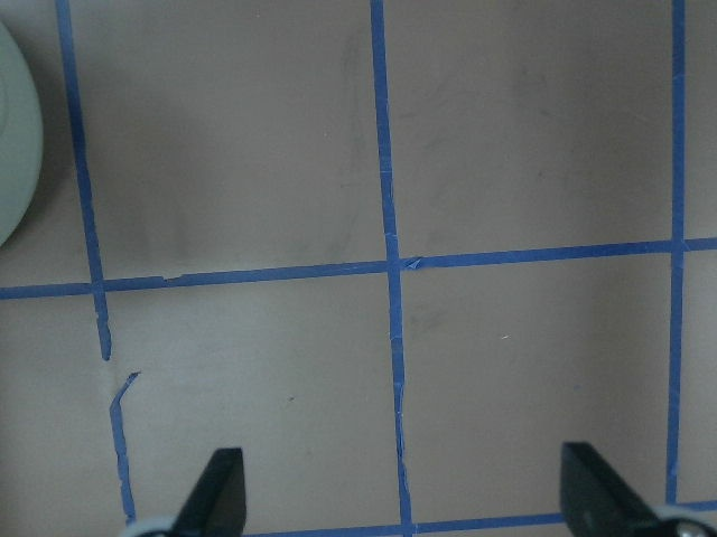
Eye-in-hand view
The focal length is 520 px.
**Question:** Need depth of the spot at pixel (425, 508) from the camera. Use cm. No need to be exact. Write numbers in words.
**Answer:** forty-six centimetres

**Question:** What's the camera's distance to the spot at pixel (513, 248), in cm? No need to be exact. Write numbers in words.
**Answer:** forty-three centimetres

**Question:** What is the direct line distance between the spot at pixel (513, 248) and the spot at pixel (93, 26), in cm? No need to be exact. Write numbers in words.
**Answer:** thirty-eight centimetres

